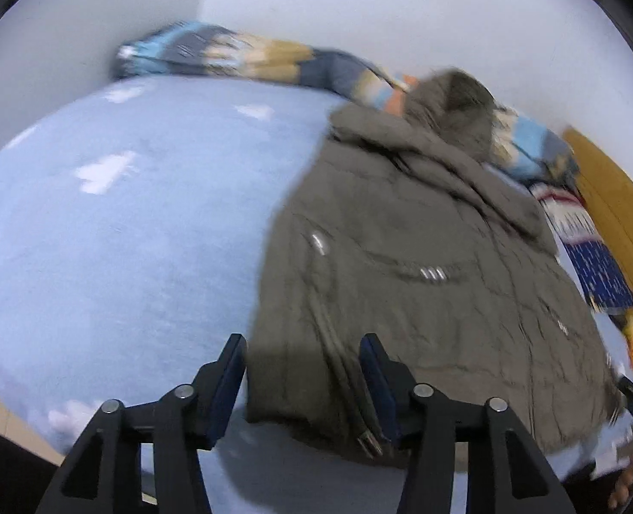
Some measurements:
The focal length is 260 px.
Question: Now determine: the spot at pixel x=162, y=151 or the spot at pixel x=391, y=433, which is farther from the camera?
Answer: The spot at pixel x=162, y=151 is further away.

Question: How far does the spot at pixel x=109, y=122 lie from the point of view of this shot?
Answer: About 32.3 centimetres.

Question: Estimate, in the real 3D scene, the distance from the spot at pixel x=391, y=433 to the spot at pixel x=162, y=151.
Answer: Roughly 36.5 centimetres in a straight line.

